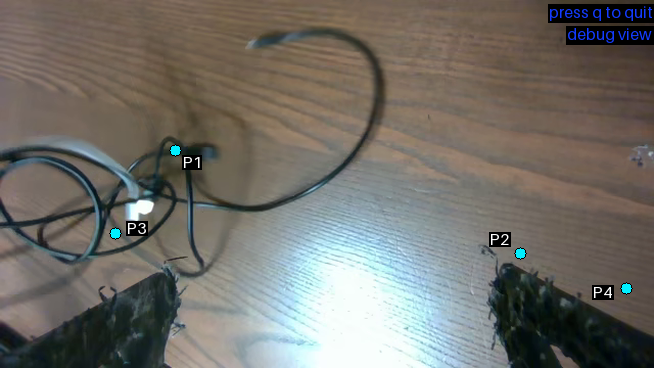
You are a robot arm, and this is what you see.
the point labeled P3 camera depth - 41 centimetres
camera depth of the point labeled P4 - 22 centimetres
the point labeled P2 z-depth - 25 centimetres
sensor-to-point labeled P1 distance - 37 centimetres
